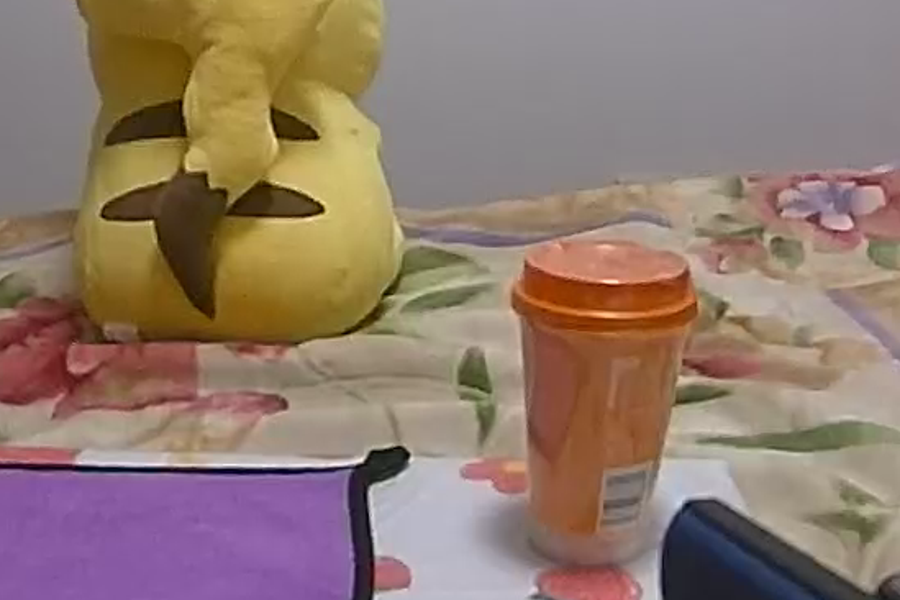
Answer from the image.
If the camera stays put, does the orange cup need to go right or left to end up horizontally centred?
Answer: left
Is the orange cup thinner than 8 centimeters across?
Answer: yes
